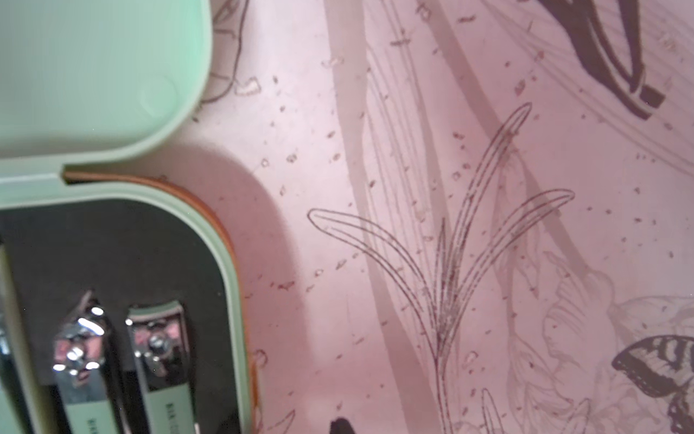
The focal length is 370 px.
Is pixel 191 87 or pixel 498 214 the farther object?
pixel 498 214

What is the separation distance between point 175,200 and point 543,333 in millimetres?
127

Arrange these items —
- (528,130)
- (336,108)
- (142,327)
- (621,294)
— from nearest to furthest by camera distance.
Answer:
(142,327)
(336,108)
(528,130)
(621,294)

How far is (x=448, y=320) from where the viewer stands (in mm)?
123

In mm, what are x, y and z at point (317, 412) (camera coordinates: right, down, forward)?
(-10, 57, 112)

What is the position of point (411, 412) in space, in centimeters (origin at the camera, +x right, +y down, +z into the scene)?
(2.0, 6.0, 12.3)

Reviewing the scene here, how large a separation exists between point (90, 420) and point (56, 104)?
71 mm

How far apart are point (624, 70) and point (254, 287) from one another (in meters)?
0.13

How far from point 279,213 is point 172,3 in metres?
0.06

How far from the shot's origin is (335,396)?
11.3cm

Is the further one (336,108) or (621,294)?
(621,294)

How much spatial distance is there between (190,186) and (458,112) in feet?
0.26

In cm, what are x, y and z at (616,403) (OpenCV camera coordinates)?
(9.7, 6.5, 15.2)

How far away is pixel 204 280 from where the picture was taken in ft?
0.27

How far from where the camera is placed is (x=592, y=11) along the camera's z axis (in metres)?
0.13

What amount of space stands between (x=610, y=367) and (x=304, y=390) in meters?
0.11

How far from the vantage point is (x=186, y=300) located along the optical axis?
0.08 m

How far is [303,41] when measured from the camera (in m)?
0.10

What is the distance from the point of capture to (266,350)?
0.341ft

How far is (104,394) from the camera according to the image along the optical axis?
7.6 cm

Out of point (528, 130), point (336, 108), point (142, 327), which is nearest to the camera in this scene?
point (142, 327)

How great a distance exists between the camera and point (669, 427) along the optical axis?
16.3 cm
